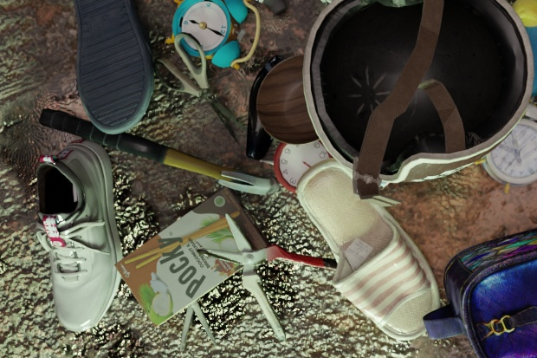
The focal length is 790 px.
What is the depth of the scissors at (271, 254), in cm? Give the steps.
Edges: (225, 215), (283, 339)
Real size across the line of sight ≈ 18.1 cm
Size in the image = √((283 − 225)² + (339 − 215)²) = 137 px
Depth = focal length × real size / size in the image = 790 × 18.1 / 137 = 104.4 cm
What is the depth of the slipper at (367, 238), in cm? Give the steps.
Edges: (310, 169), (423, 336)
Real size across the line of sight ≈ 25.6 cm
Size in the image = √((423 − 310)² + (336 − 169)²) = 202 px
Depth = focal length × real size / size in the image = 790 × 25.6 / 202 = 100.1 cm
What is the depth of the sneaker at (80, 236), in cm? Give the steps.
Edges: (68, 144), (91, 328)
Real size across the line of sight ≈ 24.7 cm
Size in the image = √((91 − 68)² + (328 − 144)²) = 185 px
Depth = focal length × real size / size in the image = 790 × 24.7 / 185 = 105.5 cm
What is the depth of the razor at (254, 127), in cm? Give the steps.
Edges: (270, 57), (259, 160)
Real size across the line of sight ≈ 13.6 cm
Size in the image = √((270 − 259)² + (160 − 57)²) = 104 px
Depth = focal length × real size / size in the image = 790 × 13.6 / 104 = 103.3 cm
